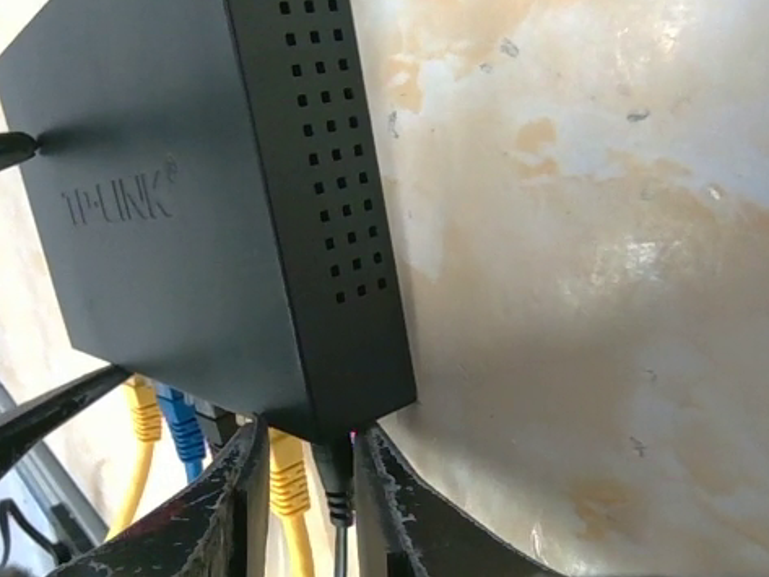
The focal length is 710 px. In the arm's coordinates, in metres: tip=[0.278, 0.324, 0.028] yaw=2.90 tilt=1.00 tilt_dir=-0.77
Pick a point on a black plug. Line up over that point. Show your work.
Black plug: at (338, 480)
Going straight down, the gripper lands at: (372, 411)
Offset right in the picture ≈ 0.011 m (measured in the arm's xy plane; from this camera angle, the point appears left of the landing spot)
Offset up in the picture ≈ -0.003 m
Picture right, in the arm's axes = (cos(yaw), sin(yaw)) = (cos(2.90), sin(2.90)) = (-0.971, 0.239)
Picture up, in the arm's axes = (-sin(yaw), cos(yaw)) = (-0.239, -0.971)
Move = offset right × picture right + offset up × picture up = 0.011 × (-0.971, 0.239) + (-0.003) × (-0.239, -0.971) = (-0.010, 0.006) m
New position = tip + move = (0.278, 0.324) + (-0.010, 0.006) = (0.268, 0.330) m
Length of the move = √((-0.010)² + 0.006²) = 0.012 m
Lined up before moving (within 0.02 m)? 0.012 < 0.02, so yes
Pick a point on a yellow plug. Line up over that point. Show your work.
Yellow plug: at (288, 477)
Going straight down, the gripper lands at: (372, 411)
Offset right in the picture ≈ -0.015 m
Offset up in the picture ≈ -0.020 m
Picture right, in the arm's axes = (cos(yaw), sin(yaw)) = (cos(2.90), sin(2.90)) = (-0.971, 0.239)
Picture up, in the arm's axes = (-sin(yaw), cos(yaw)) = (-0.239, -0.971)
Move = offset right × picture right + offset up × picture up = -0.015 × (-0.971, 0.239) + (-0.020) × (-0.239, -0.971) = (0.019, 0.016) m
New position = tip + move = (0.278, 0.324) + (0.019, 0.016) = (0.297, 0.340) m
Length of the move = √(0.019² + 0.016²) = 0.025 m
Lined up before moving (within 0.02 m)? 0.025 ≥ 0.02, so no
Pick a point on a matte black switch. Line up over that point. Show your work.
Matte black switch: at (163, 220)
Going straight down, the gripper lands at: (372, 411)
Offset right in the picture ≈ -0.041 m
Offset up in the picture ≈ 0.039 m
Picture right, in the arm's axes = (cos(yaw), sin(yaw)) = (cos(2.90), sin(2.90)) = (-0.971, 0.239)
Picture up, in the arm's axes = (-sin(yaw), cos(yaw)) = (-0.239, -0.971)
Move = offset right × picture right + offset up × picture up = -0.041 × (-0.971, 0.239) + 0.039 × (-0.239, -0.971) = (0.030, -0.048) m
New position = tip + move = (0.278, 0.324) + (0.030, -0.048) = (0.308, 0.276) m
Length of the move = √(0.030² + (-0.048)²) = 0.057 m
Lined up before moving (within 0.02 m)? 0.057 ≥ 0.02, so no
